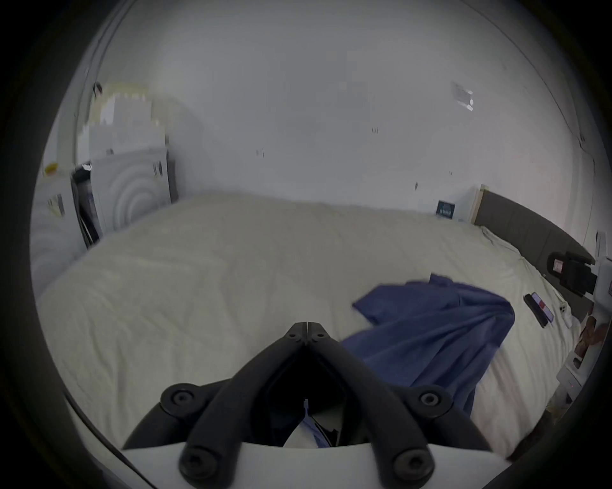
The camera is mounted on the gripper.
What depth does the camera see pixel (229, 339) at? Report lengths in centimetres. Just the number. 22.6
What's the distance to pixel (382, 113) from the camera position? Report lengths in centimetres. Just the number. 80.1
In this picture, how far from the camera is pixel (453, 258)? Report lengths in centimetres. Just the number. 49.7
Pick the nearer of pixel (272, 315) and pixel (410, 210). pixel (272, 315)
If you measured straight from pixel (229, 339) to pixel (453, 258) with a ruler, what would you get? Report lengths in centimetres. Just the number. 69.0
